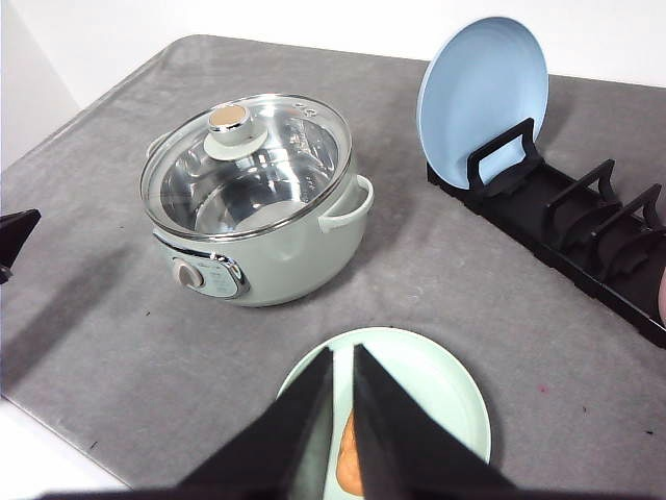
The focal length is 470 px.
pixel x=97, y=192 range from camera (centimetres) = 76
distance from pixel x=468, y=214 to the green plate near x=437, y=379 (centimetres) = 23
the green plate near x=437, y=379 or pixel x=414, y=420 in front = pixel x=414, y=420
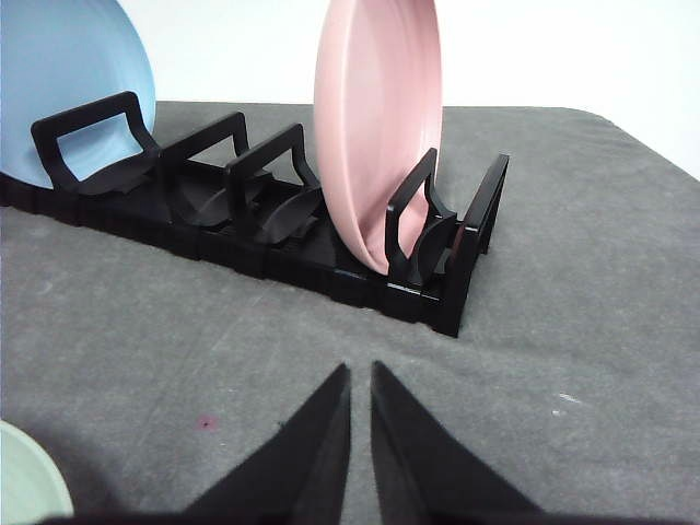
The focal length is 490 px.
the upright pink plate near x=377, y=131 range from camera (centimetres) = 35
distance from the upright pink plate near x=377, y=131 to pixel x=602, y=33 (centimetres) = 46
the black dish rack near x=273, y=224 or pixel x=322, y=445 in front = pixel x=322, y=445
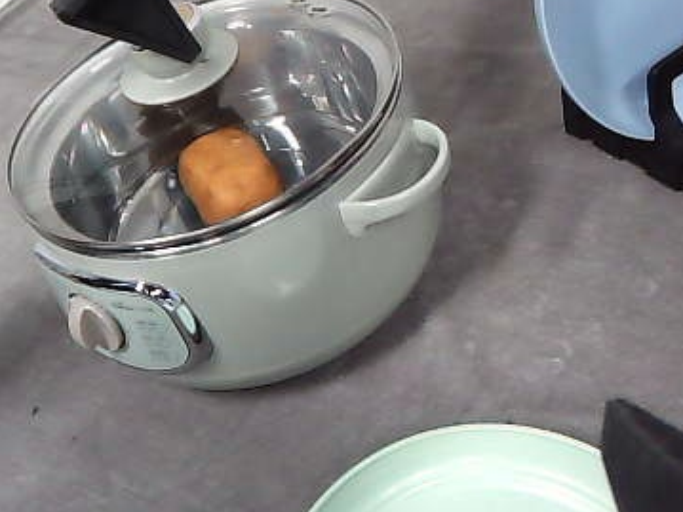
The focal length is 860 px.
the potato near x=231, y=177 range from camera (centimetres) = 51
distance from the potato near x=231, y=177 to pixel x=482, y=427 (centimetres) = 20
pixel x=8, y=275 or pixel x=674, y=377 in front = pixel x=674, y=377
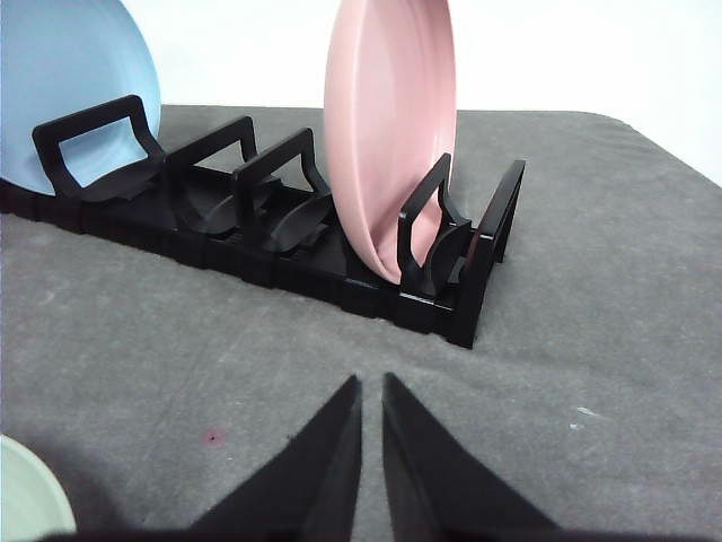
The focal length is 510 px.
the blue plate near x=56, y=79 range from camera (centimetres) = 42
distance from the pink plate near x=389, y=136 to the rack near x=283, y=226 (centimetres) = 10
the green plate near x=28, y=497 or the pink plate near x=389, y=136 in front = green plate
